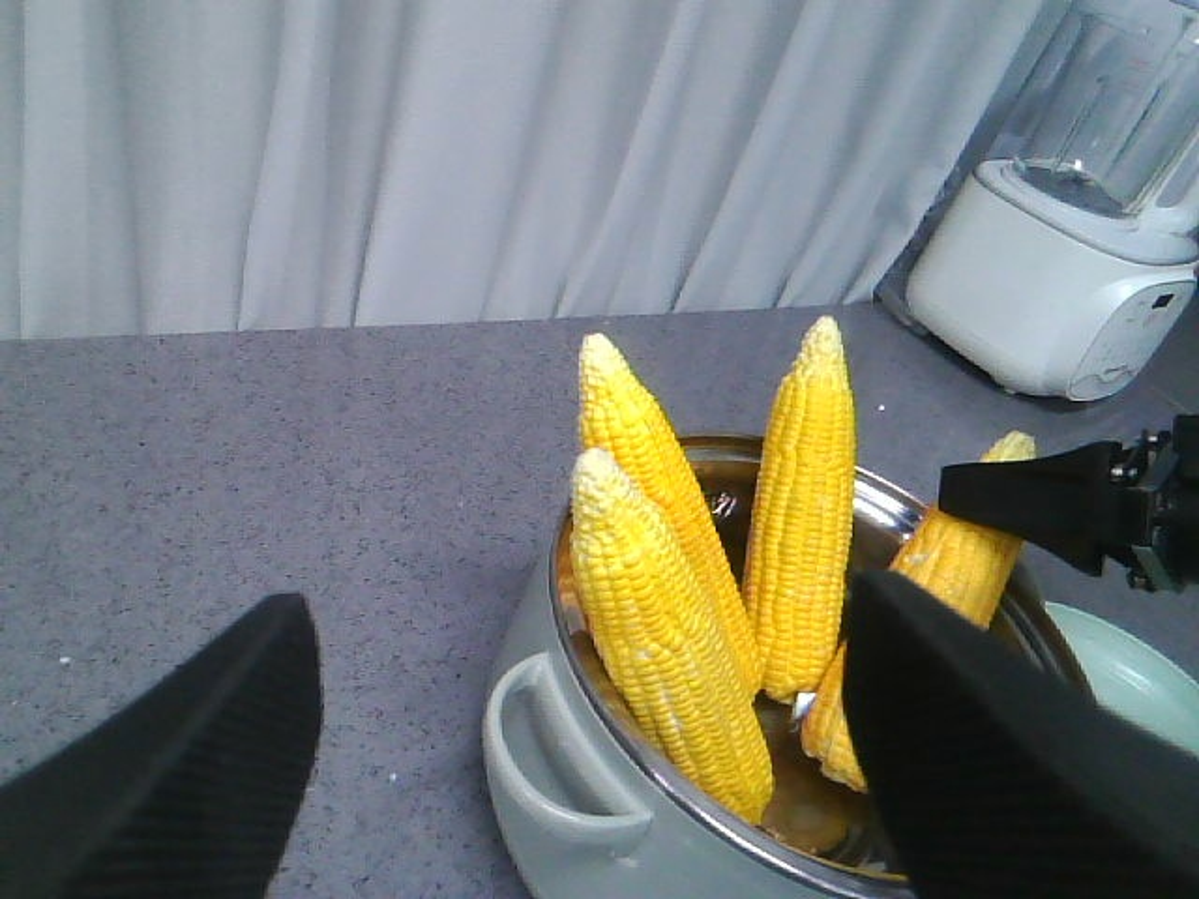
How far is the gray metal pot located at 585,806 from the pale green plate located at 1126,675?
That's roughly 17.7 inches.

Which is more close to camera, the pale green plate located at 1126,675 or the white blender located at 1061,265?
It's the pale green plate.

